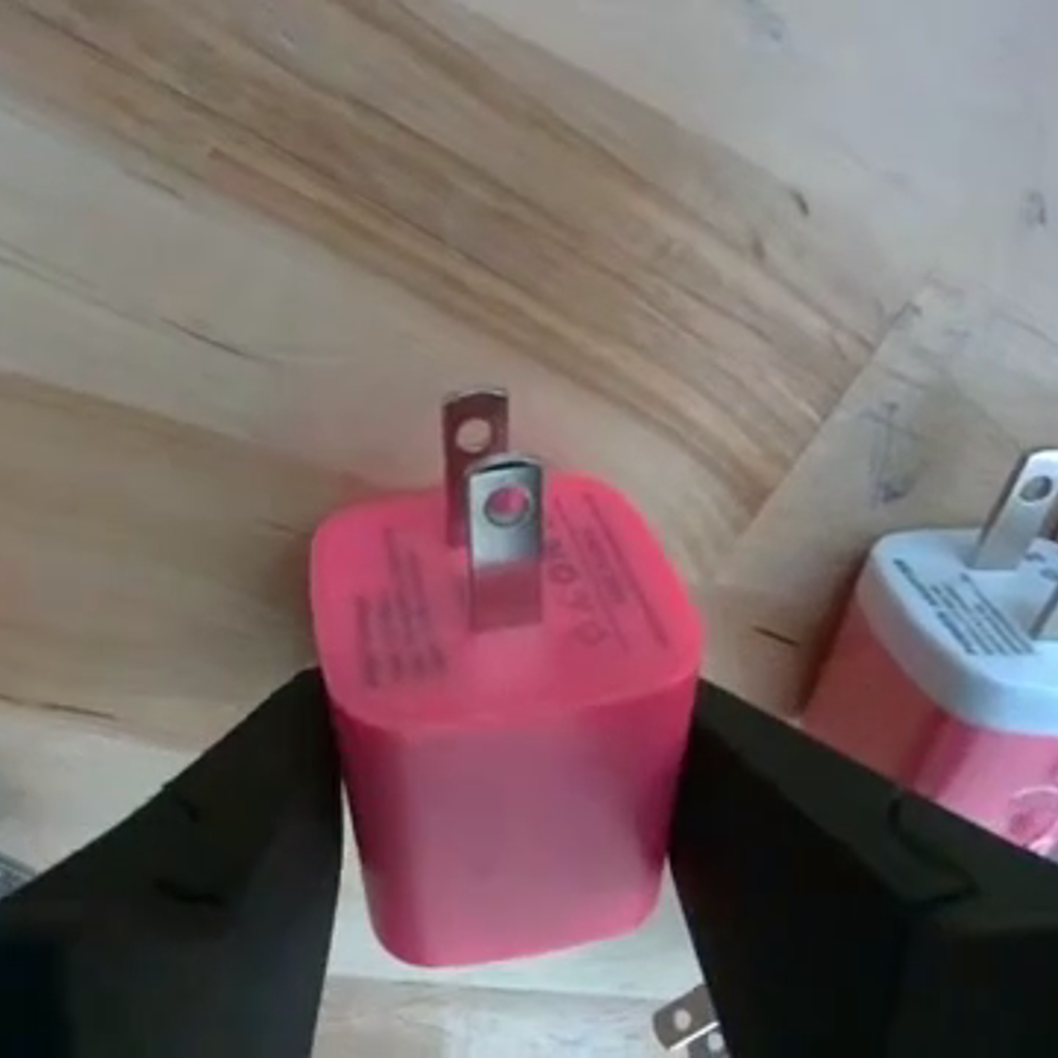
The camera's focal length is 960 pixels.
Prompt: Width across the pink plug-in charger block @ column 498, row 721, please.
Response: Somewhere near 0.031 m.

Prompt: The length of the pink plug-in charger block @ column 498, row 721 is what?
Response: 0.056 m, roughly.

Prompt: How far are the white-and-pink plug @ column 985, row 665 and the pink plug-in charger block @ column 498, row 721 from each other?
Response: Estimated: 0.059 m.

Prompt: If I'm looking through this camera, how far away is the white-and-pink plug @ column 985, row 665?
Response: It's 0.100 m away.

